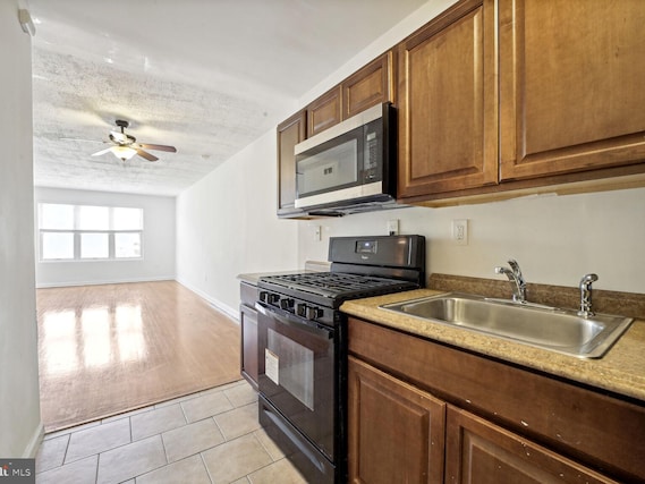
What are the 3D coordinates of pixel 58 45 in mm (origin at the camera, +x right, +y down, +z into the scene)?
(-1757, -1304, 1946)

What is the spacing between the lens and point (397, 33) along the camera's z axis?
1820 mm

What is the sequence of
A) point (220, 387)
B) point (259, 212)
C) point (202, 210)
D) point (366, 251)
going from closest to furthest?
point (366, 251) < point (220, 387) < point (259, 212) < point (202, 210)

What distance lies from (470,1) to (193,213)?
6535mm

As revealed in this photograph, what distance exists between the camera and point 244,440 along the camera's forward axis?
1780 mm

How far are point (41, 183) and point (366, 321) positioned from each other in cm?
823

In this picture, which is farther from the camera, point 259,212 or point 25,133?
point 259,212

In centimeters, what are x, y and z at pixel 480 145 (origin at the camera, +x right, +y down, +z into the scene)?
(61, -38, 116)

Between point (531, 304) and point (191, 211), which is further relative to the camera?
point (191, 211)

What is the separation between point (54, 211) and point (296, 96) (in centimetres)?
739

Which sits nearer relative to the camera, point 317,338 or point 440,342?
point 440,342

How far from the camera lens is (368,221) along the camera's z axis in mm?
2039

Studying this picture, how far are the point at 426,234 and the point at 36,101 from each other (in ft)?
11.8

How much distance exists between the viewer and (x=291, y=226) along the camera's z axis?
2946 mm

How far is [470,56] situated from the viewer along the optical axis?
117cm

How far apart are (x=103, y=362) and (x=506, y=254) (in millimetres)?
3503

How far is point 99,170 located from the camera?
5.22m

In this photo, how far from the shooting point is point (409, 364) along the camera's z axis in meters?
1.02

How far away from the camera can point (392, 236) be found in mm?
1776

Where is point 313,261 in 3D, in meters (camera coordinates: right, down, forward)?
(-0.08, 0.16, 2.53)

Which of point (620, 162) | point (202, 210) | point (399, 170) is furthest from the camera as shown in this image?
point (202, 210)

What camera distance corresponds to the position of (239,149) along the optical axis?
417 centimetres

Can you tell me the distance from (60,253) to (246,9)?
26.5 ft
